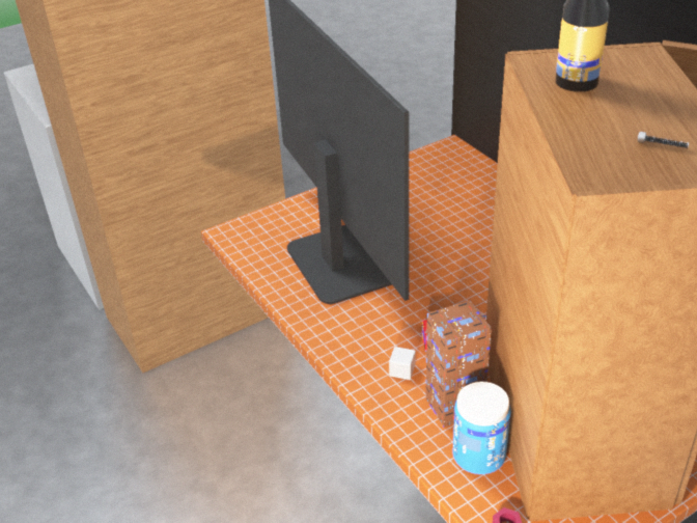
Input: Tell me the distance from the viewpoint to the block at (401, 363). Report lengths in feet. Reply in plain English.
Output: 4.9 ft or so.
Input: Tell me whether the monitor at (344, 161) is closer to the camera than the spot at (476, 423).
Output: No
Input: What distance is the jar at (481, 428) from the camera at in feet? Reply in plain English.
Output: 4.2 ft from the camera.
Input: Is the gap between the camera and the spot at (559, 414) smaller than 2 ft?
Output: No
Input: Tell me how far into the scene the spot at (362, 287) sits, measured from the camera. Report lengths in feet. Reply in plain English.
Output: Estimated at 5.6 ft.
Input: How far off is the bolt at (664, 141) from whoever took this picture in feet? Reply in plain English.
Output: The depth is 3.3 ft.
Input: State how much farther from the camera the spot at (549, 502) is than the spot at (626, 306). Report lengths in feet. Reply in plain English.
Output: Depth difference is 0.8 ft.
